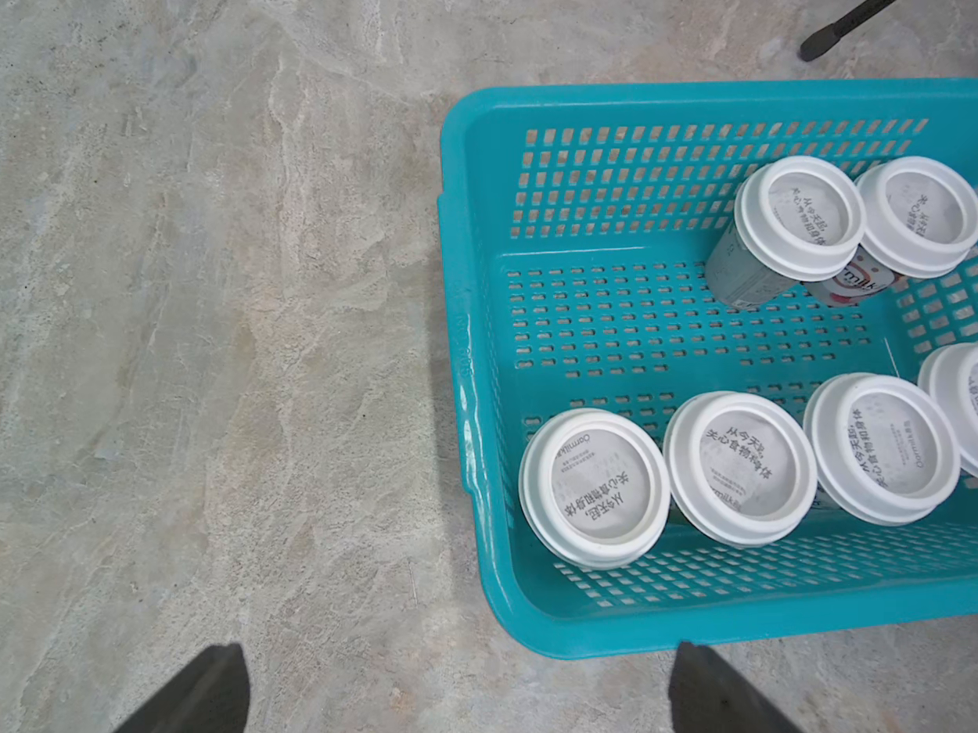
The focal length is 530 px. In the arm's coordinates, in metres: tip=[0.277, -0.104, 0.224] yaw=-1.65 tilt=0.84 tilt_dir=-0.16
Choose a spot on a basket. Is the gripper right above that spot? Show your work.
Basket: pixel (708, 95)
Where the gripper would land: (432, 605)
Gap right in the picture ≈ 0.145 m
Gap up in the picture ≈ 0.244 m
Picture right, in the arm's axes = (cos(yaw), sin(yaw)) = (cos(-1.65), sin(-1.65)) = (-0.079, -0.997)
Picture up, in the arm's axes = (-sin(yaw), cos(yaw)) = (0.997, -0.079)
Move = gap right × picture right + gap up × picture up = 0.145 × (-0.079, -0.997) + 0.244 × (0.997, -0.079) = (0.232, -0.164) m
Target = tip + move = (0.277, -0.104) + (0.232, -0.164) = (0.509, -0.268) m
Length of the move = √(0.232² + (-0.164)²) = 0.284 m
Lined up (within 0.02 m)? 0.284 ≥ 0.02, so no
